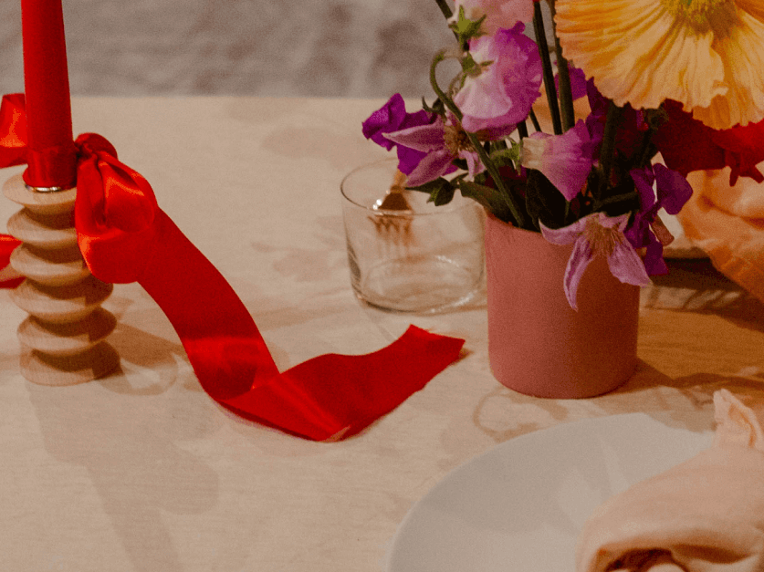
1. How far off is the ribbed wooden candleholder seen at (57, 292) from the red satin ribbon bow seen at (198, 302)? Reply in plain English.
The real-world distance between the red satin ribbon bow seen at (198, 302) and the ribbed wooden candleholder seen at (57, 292) is approximately 2.6 inches.
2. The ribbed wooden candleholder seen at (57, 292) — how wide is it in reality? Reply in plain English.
A gripper closing on the ribbed wooden candleholder seen at (57, 292) needs an opening of about 1.7 inches.
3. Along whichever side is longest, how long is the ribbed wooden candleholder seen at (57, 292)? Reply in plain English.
The longest visible dimension of the ribbed wooden candleholder seen at (57, 292) is 3.9 inches.
